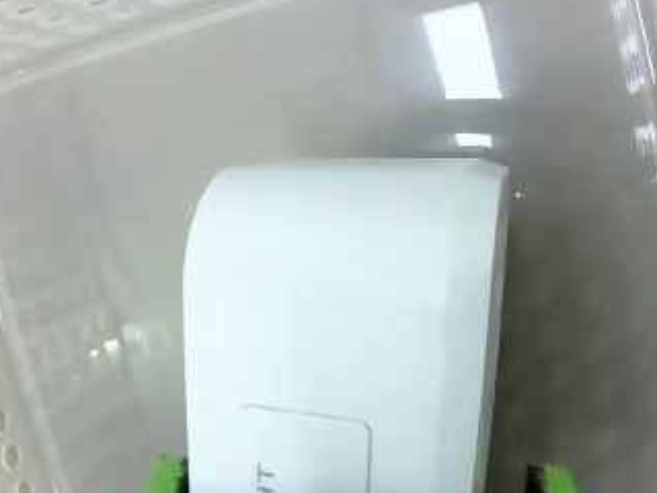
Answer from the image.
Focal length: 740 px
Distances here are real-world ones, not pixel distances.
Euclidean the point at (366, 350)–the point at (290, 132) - 3.1 inches
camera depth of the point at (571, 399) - 6.8 inches
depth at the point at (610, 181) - 6.4 inches
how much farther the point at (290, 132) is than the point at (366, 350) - 2.5 inches
